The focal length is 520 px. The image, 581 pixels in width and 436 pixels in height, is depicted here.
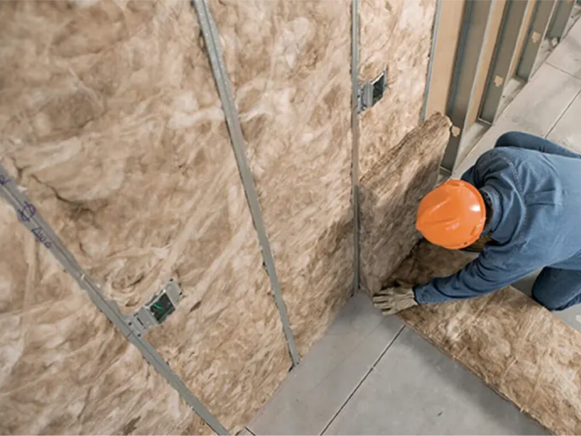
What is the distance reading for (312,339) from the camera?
10.5 ft

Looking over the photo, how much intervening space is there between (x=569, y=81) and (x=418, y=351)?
2.76 metres

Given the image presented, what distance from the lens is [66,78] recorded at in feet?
3.66

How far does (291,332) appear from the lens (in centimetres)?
286

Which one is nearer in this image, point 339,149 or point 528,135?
point 339,149

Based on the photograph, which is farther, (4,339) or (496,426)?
(496,426)

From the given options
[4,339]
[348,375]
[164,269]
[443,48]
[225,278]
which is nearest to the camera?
[4,339]

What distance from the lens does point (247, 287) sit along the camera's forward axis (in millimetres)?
2195

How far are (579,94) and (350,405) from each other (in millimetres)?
3175

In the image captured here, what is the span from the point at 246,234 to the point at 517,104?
318cm

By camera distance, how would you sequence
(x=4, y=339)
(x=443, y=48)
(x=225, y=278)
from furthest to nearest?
1. (x=443, y=48)
2. (x=225, y=278)
3. (x=4, y=339)

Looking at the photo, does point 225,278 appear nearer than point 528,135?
Yes

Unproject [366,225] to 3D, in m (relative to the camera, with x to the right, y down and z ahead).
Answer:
(0.40, 0.04, 2.73)

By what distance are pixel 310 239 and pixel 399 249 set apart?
0.99 m

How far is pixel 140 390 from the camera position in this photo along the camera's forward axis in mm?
1978

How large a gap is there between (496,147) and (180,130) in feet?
6.69

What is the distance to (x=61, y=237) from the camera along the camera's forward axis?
1.33 metres

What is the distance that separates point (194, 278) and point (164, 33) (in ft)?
2.90

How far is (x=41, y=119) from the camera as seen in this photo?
3.69ft

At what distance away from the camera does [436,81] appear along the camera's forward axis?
9.38 feet

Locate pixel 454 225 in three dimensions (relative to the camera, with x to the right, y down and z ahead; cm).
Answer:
(71, 3, 222)

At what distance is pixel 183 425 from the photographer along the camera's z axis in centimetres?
241

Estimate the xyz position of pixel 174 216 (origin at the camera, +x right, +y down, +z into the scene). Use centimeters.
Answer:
(-34, -1, 158)
